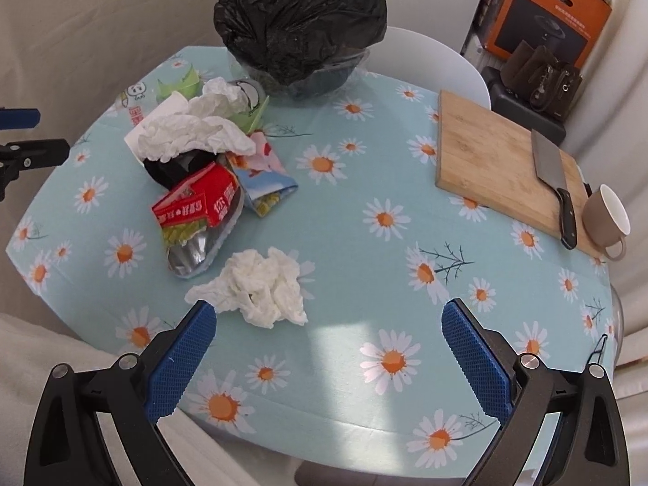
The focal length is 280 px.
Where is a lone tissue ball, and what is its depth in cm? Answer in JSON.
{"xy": [262, 286], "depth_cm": 22.5}
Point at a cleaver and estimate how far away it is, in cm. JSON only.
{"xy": [554, 181], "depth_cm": 36.1}
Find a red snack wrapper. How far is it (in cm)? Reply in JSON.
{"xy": [199, 208], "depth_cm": 26.7}
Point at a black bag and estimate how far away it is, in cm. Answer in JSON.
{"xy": [301, 26], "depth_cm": 26.8}
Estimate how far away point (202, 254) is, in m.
0.254
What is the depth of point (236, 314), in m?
0.244
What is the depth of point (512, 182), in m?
0.351
